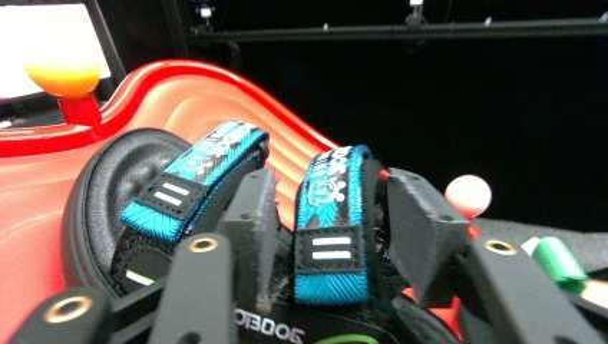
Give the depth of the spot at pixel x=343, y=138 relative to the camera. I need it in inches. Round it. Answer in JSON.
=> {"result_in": 60}
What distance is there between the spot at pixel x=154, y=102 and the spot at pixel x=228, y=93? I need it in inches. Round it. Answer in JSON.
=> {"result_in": 3}
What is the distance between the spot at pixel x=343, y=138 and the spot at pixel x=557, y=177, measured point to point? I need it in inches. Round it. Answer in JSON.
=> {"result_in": 35}
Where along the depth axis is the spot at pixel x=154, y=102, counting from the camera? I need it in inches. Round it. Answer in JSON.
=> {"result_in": 9}
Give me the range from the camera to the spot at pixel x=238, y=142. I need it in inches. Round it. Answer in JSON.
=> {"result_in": 5}
